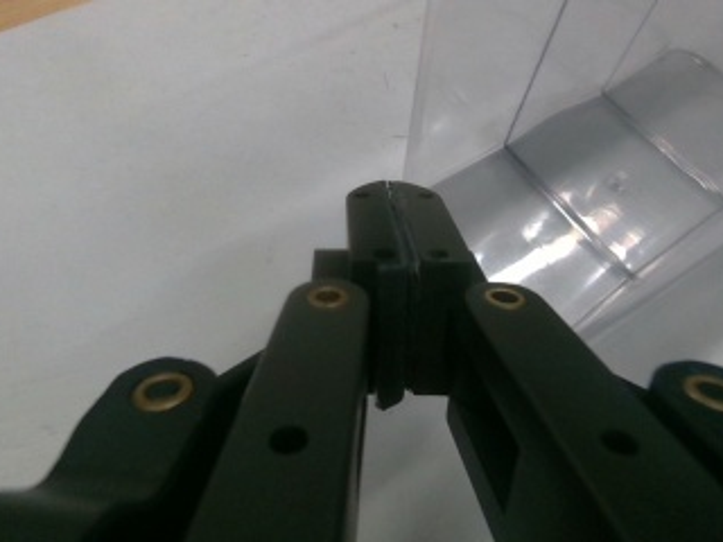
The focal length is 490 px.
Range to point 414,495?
10.7 cm
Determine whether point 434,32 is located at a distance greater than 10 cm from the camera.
Yes
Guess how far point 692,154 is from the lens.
15.2 cm
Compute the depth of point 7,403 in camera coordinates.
11.2 cm
